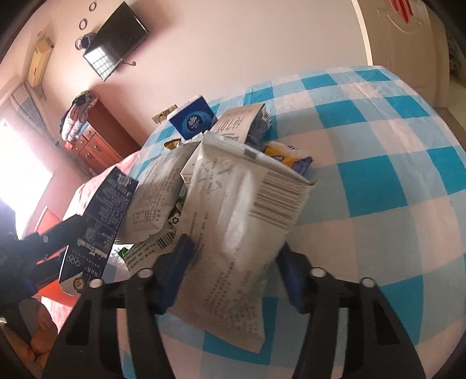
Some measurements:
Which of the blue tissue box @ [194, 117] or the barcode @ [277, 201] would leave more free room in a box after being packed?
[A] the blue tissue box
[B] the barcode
[B]
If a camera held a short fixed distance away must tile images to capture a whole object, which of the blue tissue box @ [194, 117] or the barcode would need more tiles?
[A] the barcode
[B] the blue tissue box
[B]
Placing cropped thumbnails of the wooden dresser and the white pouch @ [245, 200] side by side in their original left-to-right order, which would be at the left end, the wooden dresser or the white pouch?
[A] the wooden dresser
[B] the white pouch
[A]
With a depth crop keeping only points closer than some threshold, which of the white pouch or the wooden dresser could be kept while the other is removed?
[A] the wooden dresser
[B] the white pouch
[B]
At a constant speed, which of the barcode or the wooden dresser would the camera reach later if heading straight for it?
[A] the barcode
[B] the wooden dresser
[B]
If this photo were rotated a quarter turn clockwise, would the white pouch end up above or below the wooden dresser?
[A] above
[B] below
[B]
